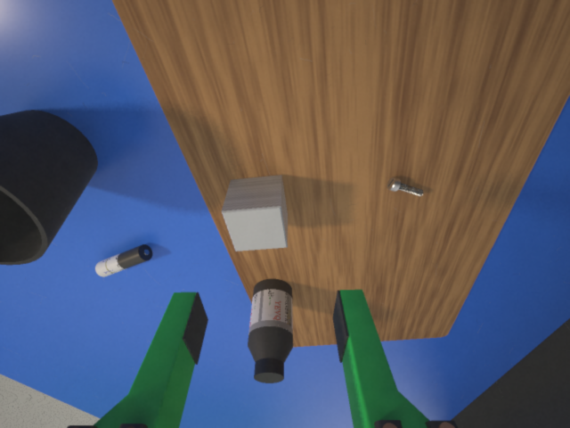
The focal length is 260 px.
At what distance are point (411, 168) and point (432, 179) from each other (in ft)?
0.079

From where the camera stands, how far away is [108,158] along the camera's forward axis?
217mm

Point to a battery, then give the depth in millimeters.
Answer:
[124,260], 277 millimeters

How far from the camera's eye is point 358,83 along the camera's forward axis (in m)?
0.177

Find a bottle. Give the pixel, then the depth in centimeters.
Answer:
(271,329), 27.2 centimeters

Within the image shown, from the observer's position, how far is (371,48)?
0.538ft

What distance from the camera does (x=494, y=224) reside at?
26.0 cm

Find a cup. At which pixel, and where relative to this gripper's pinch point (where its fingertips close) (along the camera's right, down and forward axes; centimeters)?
(38, 181), offset (-13.9, -5.9, 4.2)

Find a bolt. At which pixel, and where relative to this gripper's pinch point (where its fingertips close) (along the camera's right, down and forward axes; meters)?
(396, 185), offset (0.100, -0.064, 0.104)

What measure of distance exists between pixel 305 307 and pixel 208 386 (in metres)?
0.394

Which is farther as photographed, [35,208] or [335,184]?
[335,184]

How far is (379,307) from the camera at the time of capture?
361 millimetres

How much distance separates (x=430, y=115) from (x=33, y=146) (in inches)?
10.45

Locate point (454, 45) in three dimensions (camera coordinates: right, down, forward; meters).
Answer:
(0.105, -0.105, 0.163)

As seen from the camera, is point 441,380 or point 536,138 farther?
point 441,380

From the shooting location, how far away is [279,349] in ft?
0.869

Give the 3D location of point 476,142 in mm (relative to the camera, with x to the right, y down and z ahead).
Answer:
(150, -56, 204)

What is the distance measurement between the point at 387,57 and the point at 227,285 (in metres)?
0.290

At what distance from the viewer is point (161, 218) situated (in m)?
0.260

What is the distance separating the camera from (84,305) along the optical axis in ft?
1.201

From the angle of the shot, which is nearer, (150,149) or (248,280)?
(150,149)

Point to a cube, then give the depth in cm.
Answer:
(256, 213), 19.4 cm
